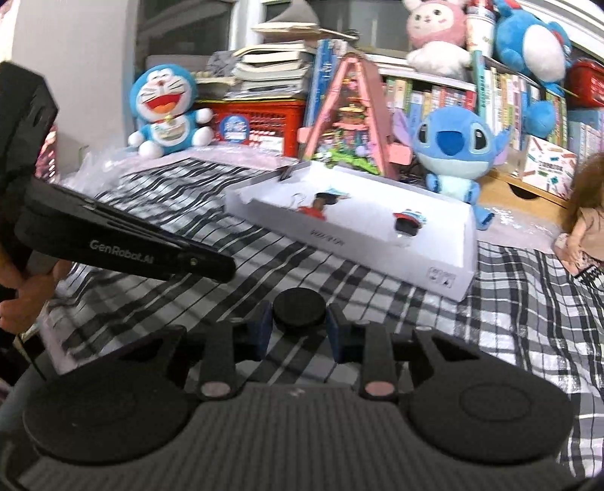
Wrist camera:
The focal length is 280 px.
Operator: How far are the flat black disc at (299, 311) and the spot at (190, 223) from each other?
Robot: 22.6 cm
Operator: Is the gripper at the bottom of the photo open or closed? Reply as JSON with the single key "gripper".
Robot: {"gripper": "open"}
Operator: In this image, which is closer: the flat black disc at (299, 311) or the spot at (137, 323)?
Robot: The flat black disc at (299, 311)
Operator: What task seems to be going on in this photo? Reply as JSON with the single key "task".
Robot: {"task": "picking up or placing a small round black object with a gripper"}
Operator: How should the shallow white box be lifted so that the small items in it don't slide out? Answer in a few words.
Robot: Keep it level, supporting both ends.
